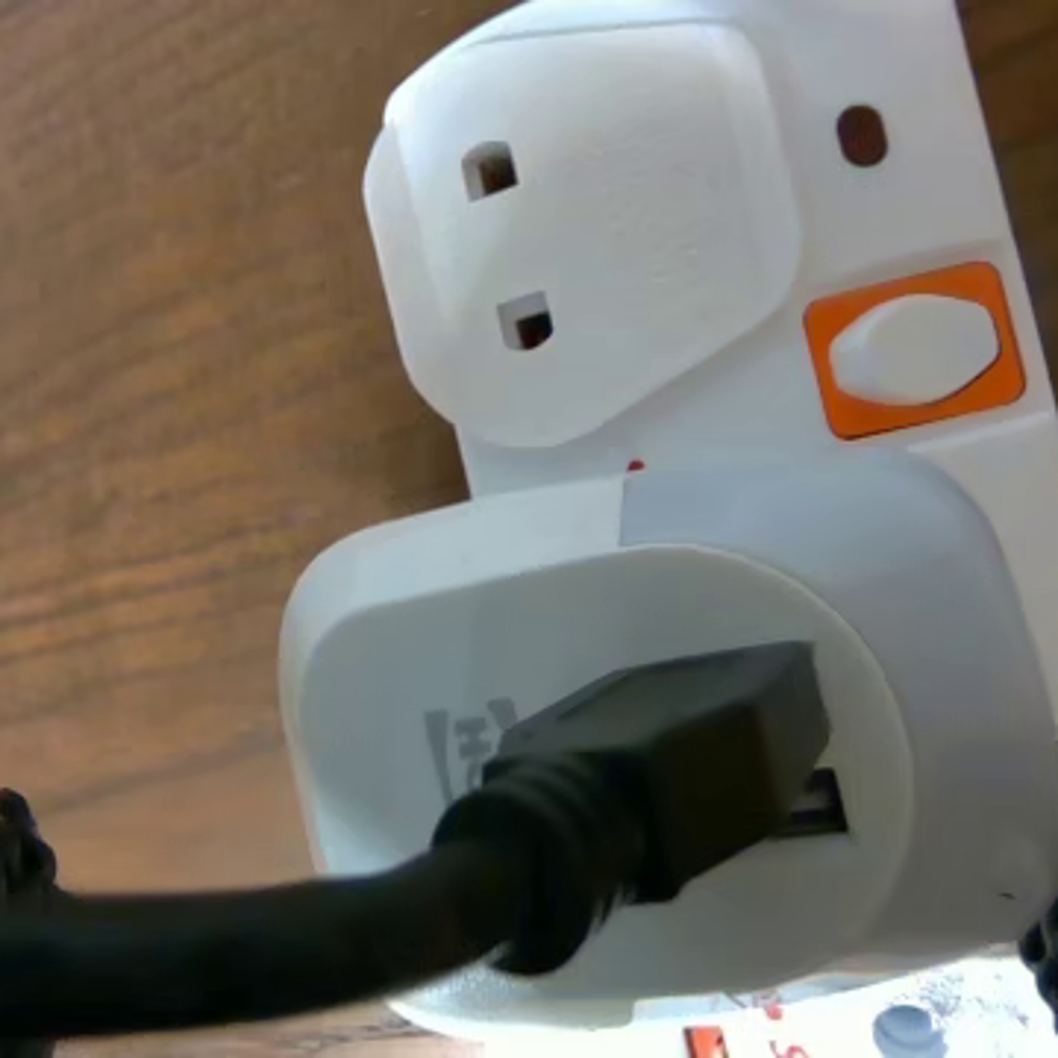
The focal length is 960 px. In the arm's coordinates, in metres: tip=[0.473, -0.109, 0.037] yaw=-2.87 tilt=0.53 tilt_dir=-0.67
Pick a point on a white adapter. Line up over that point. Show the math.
White adapter: at (509, 624)
Spot straight below the gripper: (607, 760)
Gap right in the picture ≈ 0.006 m, after correcting for the viewing angle (in raw pixels, the point is left of the landing spot)
Gap up in the picture ≈ 0.028 m
Picture right, in the arm's axes = (cos(yaw), sin(yaw)) = (cos(-2.87), sin(-2.87)) = (-0.963, -0.268)
Picture up, in the arm's axes = (-sin(yaw), cos(yaw)) = (0.268, -0.963)
Move = gap right × picture right + gap up × picture up = 0.006 × (-0.963, -0.268) + 0.028 × (0.268, -0.963) = (0.002, -0.029) m
Target = tip + move = (0.473, -0.109) + (0.002, -0.029) = (0.475, -0.138) m
Distance to move = √(0.002² + (-0.029)²) = 0.029 m
Lined up to begin with (within 0.02 m)? 0.029 ≥ 0.02, so no
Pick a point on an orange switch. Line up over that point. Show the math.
Orange switch: at (912, 348)
Spot straight below the gripper: (607, 760)
Gap right in the picture ≈ 0.039 m
Gap up in the picture ≈ 0.054 m
Picture right, in the arm's axes = (cos(yaw), sin(yaw)) = (cos(-2.87), sin(-2.87)) = (-0.963, -0.268)
Picture up, in the arm's axes = (-sin(yaw), cos(yaw)) = (0.268, -0.963)
Move = gap right × picture right + gap up × picture up = 0.039 × (-0.963, -0.268) + 0.054 × (0.268, -0.963) = (-0.023, -0.062) m
Target = tip + move = (0.473, -0.109) + (-0.023, -0.062) = (0.450, -0.171) m
Distance to move = √((-0.023)² + (-0.062)²) = 0.066 m
Lined up to begin with (within 0.02 m)? 0.066 ≥ 0.02, so no
